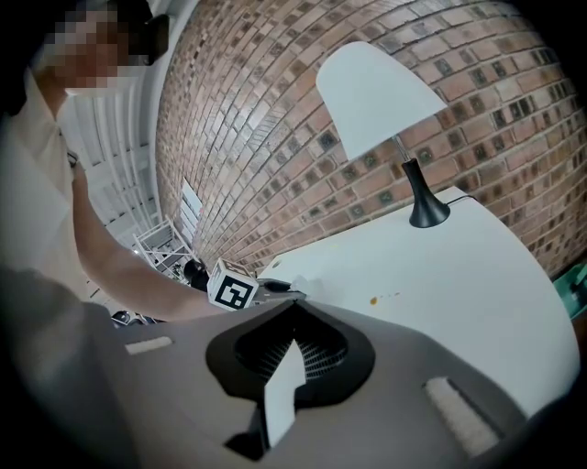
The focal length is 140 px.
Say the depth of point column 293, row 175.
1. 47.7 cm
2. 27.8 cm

1. 47.7 cm

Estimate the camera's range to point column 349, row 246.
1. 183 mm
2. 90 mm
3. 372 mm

3. 372 mm

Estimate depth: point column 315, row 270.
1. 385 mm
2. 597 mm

1. 385 mm

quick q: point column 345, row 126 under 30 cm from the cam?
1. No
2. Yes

2. Yes

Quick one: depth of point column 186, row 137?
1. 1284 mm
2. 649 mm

2. 649 mm

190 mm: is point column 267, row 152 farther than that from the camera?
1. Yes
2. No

1. Yes

